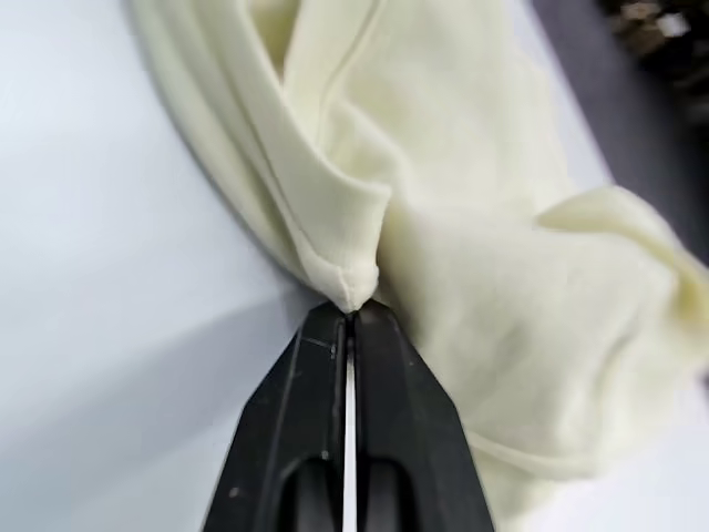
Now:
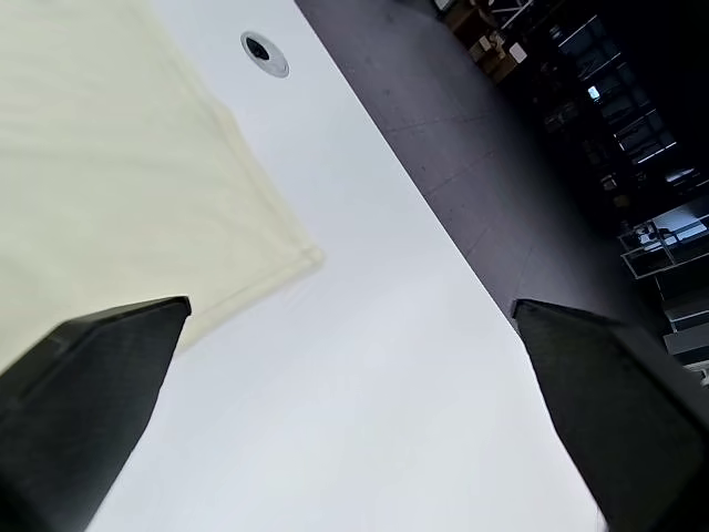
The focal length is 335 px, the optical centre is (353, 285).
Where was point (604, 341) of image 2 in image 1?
on the gripper
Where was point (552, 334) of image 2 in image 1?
on the gripper
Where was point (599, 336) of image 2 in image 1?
on the gripper
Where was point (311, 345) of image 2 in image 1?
out of view
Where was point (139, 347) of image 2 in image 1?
on the gripper
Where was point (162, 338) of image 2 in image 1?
on the gripper
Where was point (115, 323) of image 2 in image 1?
on the gripper
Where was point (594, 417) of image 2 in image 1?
on the gripper
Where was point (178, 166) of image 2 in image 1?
[75, 258]
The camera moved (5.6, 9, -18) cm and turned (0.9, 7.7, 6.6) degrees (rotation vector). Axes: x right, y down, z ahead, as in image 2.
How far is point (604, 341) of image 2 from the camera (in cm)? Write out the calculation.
In image 1: it moves with the camera, so can't triangulate
Depth ≈ 6.4 cm
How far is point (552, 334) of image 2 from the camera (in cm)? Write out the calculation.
In image 1: it moves with the camera, so can't triangulate
Depth ≈ 8.3 cm
